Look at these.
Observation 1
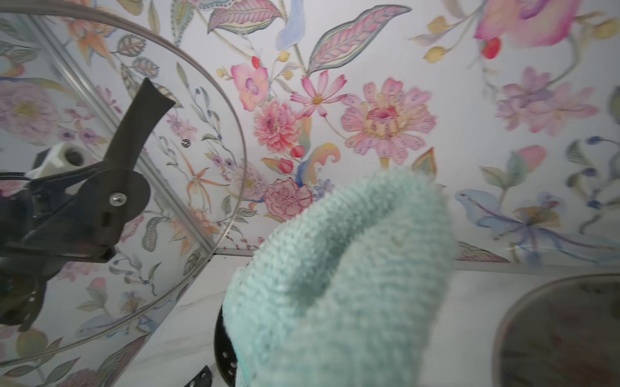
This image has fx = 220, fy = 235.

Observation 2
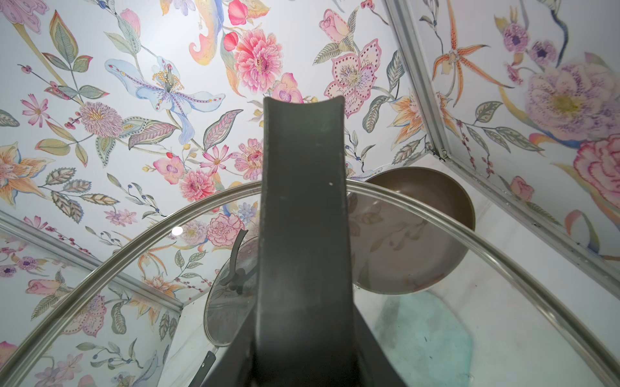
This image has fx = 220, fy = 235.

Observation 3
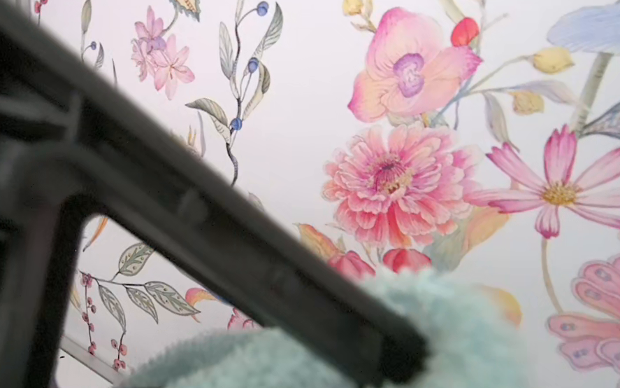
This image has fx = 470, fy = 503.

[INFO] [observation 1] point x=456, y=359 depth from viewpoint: 31.7 centimeters.
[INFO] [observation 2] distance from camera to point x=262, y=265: 7.0 centimeters.
